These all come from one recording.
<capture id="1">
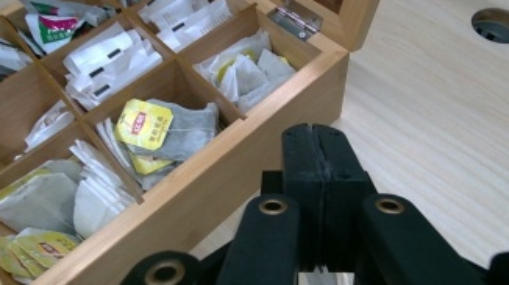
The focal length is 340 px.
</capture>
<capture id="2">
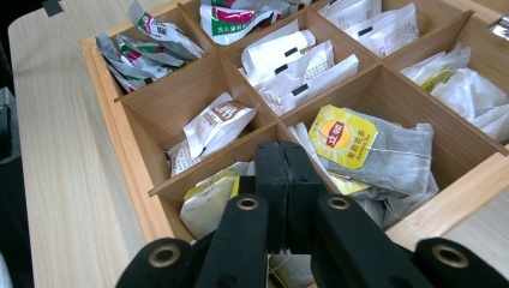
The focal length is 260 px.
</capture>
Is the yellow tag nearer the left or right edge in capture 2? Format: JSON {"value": "right"}
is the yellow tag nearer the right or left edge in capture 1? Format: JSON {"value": "left"}
